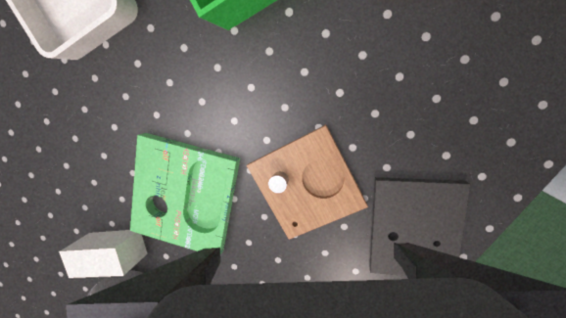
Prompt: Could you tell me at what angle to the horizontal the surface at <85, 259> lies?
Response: Approx. 0°.

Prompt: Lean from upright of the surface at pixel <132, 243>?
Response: Approx. 0°.

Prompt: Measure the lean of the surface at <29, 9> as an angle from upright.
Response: Approx. 0°.

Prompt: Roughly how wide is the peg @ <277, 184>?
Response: Approx. 0.9 inches.

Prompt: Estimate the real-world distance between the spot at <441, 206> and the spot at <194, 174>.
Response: Approx. 12.8 inches.

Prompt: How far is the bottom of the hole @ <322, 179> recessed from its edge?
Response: Approx. 0.3 inches.

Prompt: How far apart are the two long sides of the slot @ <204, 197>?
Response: Approx. 2.2 inches.

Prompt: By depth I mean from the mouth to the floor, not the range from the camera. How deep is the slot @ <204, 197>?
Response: Approx. 0.5 inches.

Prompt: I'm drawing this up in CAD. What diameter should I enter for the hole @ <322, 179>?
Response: Approx. 2.1 inches.

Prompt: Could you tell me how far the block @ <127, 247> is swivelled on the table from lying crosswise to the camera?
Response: Approx. 10°.

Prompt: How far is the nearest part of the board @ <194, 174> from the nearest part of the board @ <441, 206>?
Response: Approx. 7.1 inches.

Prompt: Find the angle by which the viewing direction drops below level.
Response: Approx. 71°.

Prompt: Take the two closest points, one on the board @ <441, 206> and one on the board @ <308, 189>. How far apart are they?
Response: Approx. 0.3 inches.

